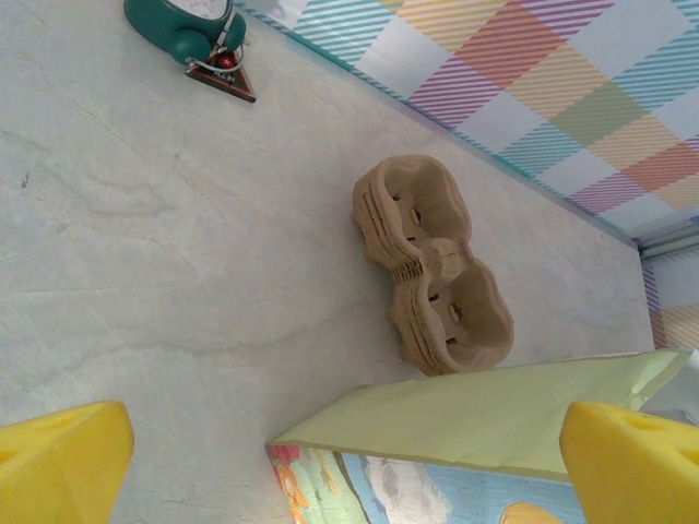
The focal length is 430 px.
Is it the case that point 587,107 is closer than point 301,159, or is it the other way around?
point 301,159

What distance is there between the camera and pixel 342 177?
47.0 cm

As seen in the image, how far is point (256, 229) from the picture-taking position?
39.7 centimetres

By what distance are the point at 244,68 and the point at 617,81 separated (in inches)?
17.58

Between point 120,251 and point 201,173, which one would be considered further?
point 201,173

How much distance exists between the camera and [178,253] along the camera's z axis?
1.159 ft

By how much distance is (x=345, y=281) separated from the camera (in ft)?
1.415

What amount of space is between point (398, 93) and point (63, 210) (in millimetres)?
427

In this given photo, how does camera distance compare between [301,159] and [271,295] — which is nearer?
[271,295]

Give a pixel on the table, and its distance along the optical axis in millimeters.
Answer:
(164,251), 348 millimeters

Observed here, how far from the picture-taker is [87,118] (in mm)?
346

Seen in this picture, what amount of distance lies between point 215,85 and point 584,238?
2.006 feet

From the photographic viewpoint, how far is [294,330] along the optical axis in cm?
38.6

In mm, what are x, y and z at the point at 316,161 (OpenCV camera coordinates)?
(-29, -109, 457)

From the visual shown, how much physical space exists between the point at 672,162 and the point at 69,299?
784 mm

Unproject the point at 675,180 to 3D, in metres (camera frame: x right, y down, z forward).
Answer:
(0.524, -0.130, 0.669)

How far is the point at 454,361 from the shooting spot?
0.388 metres

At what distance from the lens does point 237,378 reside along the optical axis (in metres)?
0.348
